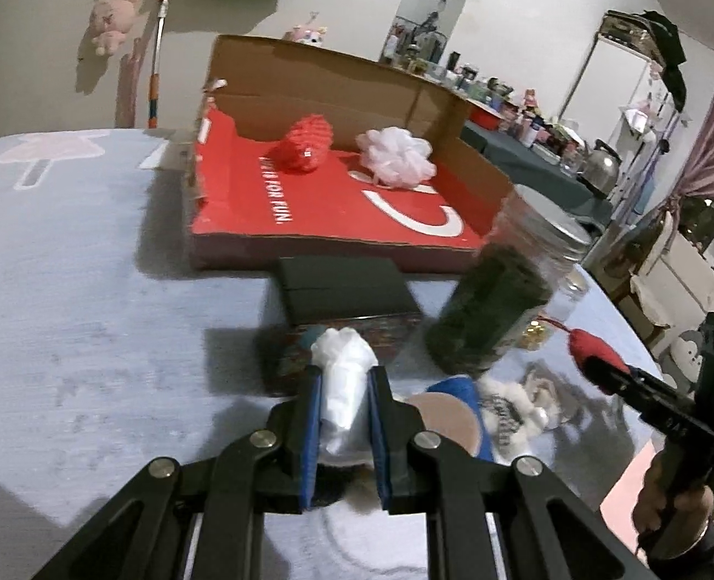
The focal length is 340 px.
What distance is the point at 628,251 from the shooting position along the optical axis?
1.849m

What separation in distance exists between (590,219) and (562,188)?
41.6 centimetres

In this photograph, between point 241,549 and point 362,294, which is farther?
point 362,294

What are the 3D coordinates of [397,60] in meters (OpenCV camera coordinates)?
(0.190, -1.008, 1.223)

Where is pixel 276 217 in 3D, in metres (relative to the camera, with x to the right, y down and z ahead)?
(-0.069, -0.063, 0.280)

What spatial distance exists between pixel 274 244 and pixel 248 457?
156mm

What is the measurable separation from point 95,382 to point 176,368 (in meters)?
0.048

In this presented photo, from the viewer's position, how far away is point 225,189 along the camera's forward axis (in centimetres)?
25.7

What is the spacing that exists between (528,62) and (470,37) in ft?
1.457

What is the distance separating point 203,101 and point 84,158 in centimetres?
14.9

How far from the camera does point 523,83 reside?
1.465 metres

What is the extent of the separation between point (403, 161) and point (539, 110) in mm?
1729

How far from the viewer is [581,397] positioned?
0.251m

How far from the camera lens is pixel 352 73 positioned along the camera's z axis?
369 mm

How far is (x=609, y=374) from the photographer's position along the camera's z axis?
19.2 cm

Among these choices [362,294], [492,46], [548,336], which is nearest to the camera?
[362,294]

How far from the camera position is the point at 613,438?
22.4cm

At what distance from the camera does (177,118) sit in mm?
1081

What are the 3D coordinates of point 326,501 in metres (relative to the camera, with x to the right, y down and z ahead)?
(-0.013, 0.094, 0.128)

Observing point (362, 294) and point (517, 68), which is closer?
point (362, 294)

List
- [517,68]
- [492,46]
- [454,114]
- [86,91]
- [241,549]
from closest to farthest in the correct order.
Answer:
[241,549]
[454,114]
[86,91]
[492,46]
[517,68]

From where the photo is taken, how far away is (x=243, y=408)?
0.158 meters

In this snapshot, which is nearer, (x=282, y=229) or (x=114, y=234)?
(x=114, y=234)
